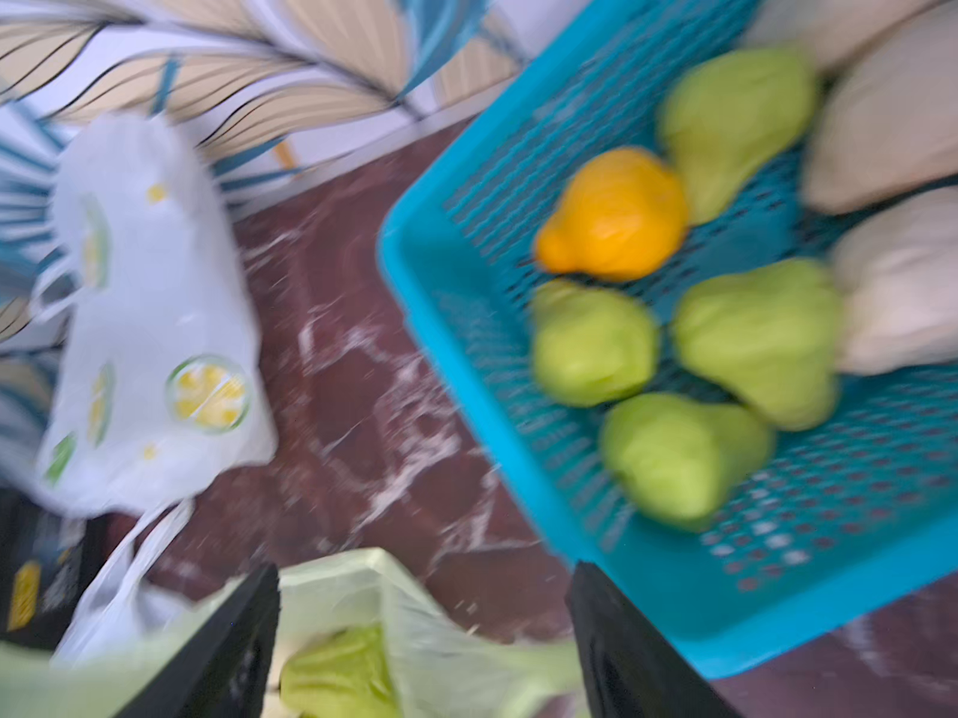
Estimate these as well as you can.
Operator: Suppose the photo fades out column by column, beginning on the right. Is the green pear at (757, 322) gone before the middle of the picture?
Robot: yes
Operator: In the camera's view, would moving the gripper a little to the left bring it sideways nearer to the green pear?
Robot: no
